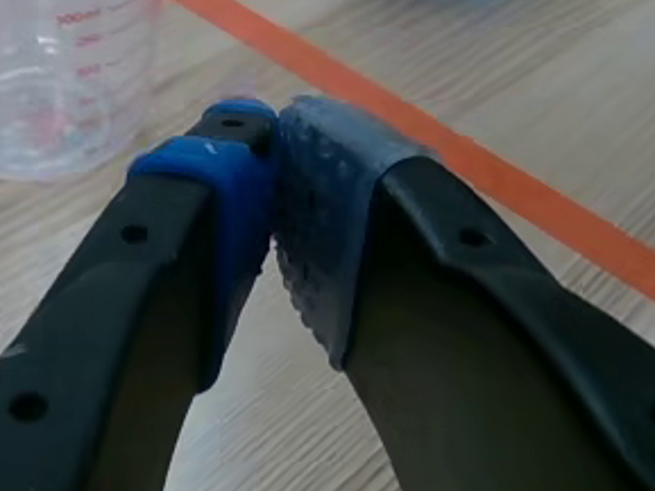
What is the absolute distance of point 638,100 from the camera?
35.1 cm

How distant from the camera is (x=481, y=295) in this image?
0.08 meters

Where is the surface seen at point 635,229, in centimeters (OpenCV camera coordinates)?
(9.5, -0.6, 29.7)

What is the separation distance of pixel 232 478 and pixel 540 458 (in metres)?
0.14

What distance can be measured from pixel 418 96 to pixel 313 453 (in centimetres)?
15.9

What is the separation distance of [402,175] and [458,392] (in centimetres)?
2.6

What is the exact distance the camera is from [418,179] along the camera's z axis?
101 mm

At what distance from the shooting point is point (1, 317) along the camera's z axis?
23.1 cm

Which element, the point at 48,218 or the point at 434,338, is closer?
the point at 434,338

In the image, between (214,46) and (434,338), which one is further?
(214,46)

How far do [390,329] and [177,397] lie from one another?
0.081 ft

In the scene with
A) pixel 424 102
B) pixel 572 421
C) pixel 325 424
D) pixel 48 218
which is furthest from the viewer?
pixel 424 102

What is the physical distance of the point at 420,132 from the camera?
0.32 meters

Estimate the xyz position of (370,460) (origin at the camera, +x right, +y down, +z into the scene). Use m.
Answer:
(0.009, 0.051, 0.221)

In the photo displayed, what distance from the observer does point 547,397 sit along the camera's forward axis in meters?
0.07

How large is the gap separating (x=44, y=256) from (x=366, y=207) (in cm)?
16.9

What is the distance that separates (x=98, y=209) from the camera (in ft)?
0.87

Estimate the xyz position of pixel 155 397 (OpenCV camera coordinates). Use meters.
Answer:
(-0.017, 0.014, 0.086)

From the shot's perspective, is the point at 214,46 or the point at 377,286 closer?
the point at 377,286

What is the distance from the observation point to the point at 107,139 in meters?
0.27

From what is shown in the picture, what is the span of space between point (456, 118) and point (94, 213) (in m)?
0.14

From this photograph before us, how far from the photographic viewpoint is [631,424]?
69mm

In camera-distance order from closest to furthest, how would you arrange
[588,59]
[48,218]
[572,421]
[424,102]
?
[572,421], [48,218], [424,102], [588,59]
